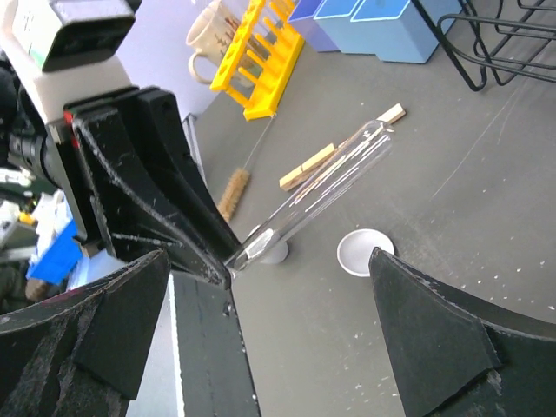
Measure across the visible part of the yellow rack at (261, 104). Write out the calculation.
Actual size ≈ 11.0 cm
Opposite edges: (232, 43), (292, 70)
Size in pixels = √((292 − 232)² + (70 − 43)²) = 66 px
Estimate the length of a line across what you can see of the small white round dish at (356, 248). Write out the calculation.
Actual size ≈ 5.2 cm
Opposite edges: (343, 268), (382, 233)
Size in pixels = √((382 − 343)² + (268 − 233)²) = 52 px
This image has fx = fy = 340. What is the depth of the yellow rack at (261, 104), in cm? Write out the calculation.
Depth = focal length × actual size / size in pixels = 340 × 11.0 / 66 = 56.7 cm
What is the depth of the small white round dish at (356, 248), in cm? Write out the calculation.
Depth = focal length × actual size / size in pixels = 340 × 5.2 / 52 = 34.0 cm
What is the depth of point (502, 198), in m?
0.27
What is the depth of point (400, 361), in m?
0.11
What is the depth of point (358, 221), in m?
0.36
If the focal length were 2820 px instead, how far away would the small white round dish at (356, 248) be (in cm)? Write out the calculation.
Depth = focal length × actual size / size in pixels = 2820 × 5.2 / 52 = 282.0 cm
